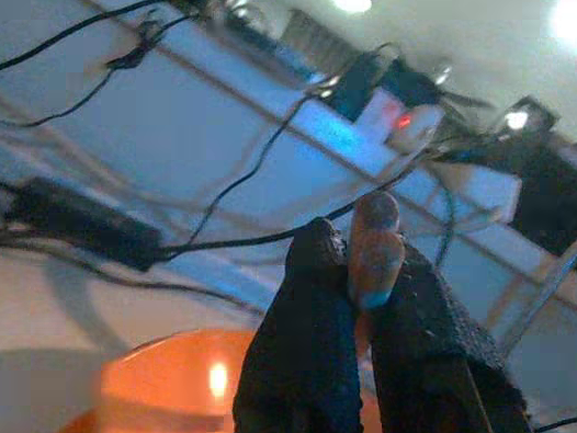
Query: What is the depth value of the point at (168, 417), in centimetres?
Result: It's 21.5 centimetres away.
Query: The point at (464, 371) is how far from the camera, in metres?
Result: It's 0.058 metres away.
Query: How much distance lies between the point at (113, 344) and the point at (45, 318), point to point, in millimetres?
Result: Around 48 millimetres, point to point.
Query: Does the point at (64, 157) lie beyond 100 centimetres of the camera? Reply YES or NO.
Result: NO
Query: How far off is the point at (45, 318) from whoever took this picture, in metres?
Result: I'd estimate 0.310 metres.
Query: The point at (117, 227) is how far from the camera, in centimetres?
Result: Its depth is about 43.4 centimetres.
